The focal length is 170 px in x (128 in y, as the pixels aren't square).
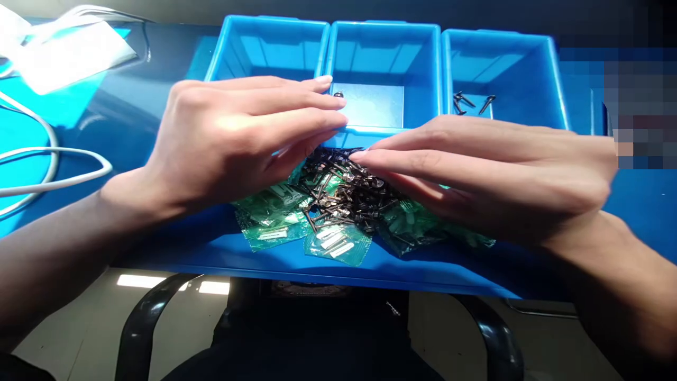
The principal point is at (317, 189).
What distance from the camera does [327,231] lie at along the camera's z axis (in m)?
0.16

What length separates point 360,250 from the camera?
6.12 inches

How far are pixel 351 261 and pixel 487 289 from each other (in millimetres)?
126

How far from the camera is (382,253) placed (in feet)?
0.51

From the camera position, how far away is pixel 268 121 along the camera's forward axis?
75 mm

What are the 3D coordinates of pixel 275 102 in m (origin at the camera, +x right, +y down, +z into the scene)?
(-0.021, -0.058, 0.084)

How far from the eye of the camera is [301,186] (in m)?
0.15

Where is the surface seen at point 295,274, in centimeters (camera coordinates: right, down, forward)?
(-2.0, 10.7, 15.7)

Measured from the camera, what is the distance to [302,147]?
0.12 meters

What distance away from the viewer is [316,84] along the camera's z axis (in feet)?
0.40

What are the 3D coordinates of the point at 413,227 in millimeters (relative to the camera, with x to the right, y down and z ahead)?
(90, 47, 155)

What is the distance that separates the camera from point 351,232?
0.519ft

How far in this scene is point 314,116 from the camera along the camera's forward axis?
88mm
